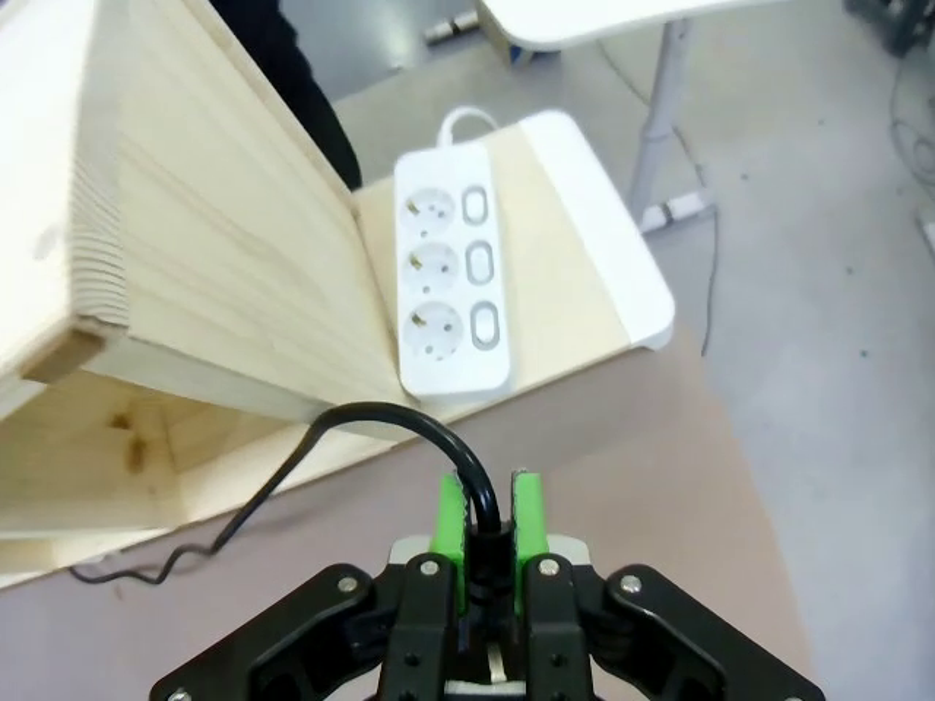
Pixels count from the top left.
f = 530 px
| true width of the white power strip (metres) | 0.070 |
